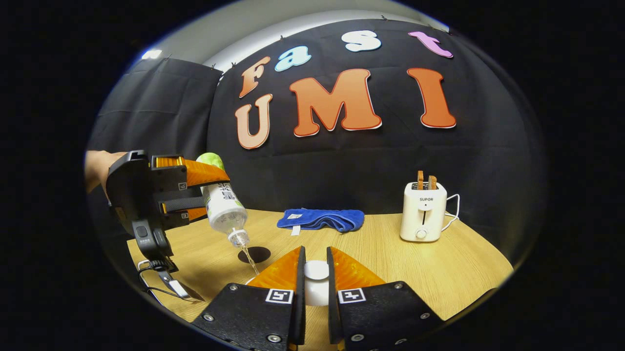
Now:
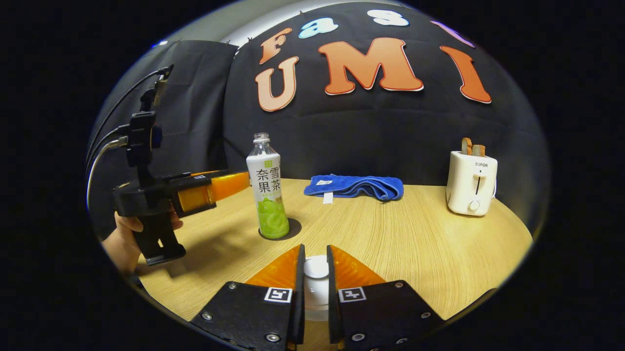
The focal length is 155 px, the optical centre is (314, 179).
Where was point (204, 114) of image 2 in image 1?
[190, 146]
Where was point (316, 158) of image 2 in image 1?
[288, 194]
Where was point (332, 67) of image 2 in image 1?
[300, 108]
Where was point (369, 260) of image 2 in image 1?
hidden
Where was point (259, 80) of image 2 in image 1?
[238, 116]
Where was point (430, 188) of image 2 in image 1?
[392, 216]
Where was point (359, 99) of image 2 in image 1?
[323, 140]
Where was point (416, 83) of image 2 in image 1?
[375, 120]
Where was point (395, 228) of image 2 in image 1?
hidden
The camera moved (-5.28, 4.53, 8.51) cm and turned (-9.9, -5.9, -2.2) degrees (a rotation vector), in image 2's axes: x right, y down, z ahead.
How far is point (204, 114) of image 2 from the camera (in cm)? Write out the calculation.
Match in image 1: (190, 146)
Lens distortion: too large to triangulate
Estimated depth ≈ 72.5 cm
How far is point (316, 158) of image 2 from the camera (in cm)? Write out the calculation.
Match in image 1: (288, 194)
Lens distortion: small
Without the rotation = (288, 194) rotated by (9.9, 5.9, 2.2) degrees = (304, 166)
Parallax in x = 304 - 316 = -12 px
Pixels from centre = 304 - 314 = -10 px
Depth = (focal length * move right - pixels from centre * move ahead) / parallax = (155 * (-5.28) - (-10) * 8.51) / (-12) = (-818.4 - (-85.1)) / (-12) = -733.3 / (-12) = 61.1 cm
